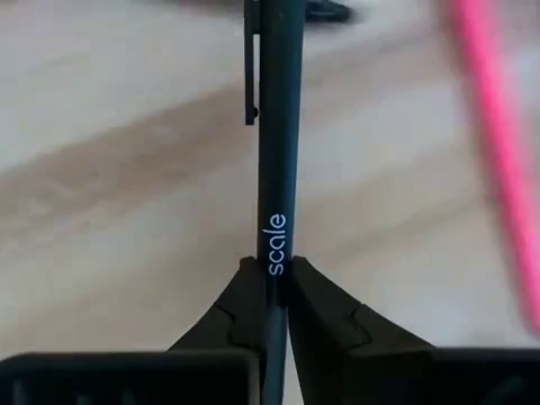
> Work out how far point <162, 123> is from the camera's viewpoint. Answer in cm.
10.7 centimetres.
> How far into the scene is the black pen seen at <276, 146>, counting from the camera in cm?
That's 8.6 centimetres.
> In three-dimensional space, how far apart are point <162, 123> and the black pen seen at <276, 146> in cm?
About 4.1 centimetres, straight-line.
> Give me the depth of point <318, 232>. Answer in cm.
I'd estimate 12.5 centimetres.
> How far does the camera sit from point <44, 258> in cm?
10.7 centimetres.
